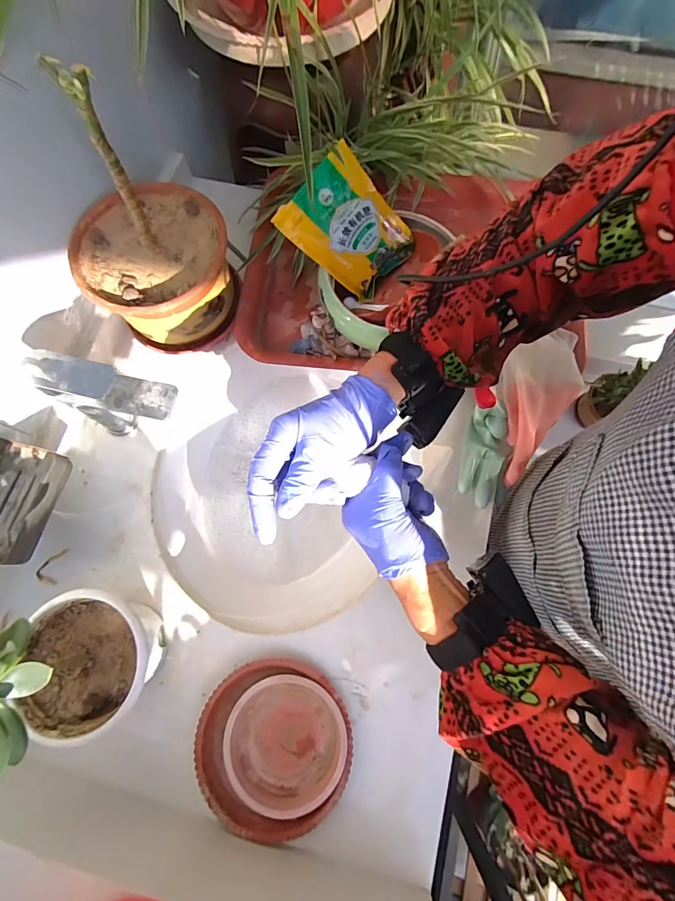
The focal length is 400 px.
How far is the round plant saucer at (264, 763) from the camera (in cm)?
45.2
